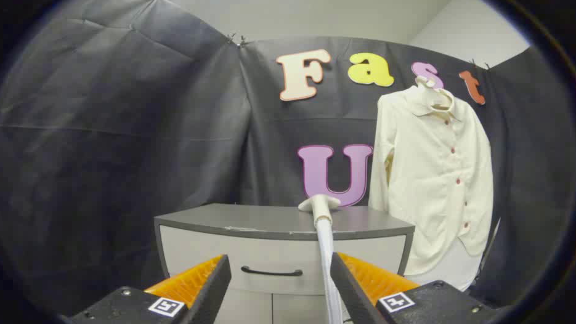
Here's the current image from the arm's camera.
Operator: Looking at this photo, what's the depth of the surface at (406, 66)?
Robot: roughly 85.0 cm
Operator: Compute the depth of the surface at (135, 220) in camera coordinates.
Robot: roughly 41.6 cm
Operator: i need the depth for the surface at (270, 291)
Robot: roughly 29.7 cm
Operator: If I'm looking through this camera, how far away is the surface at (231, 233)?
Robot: roughly 31.1 cm
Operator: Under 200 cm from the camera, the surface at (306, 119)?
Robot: yes
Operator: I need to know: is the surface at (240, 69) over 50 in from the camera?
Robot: no
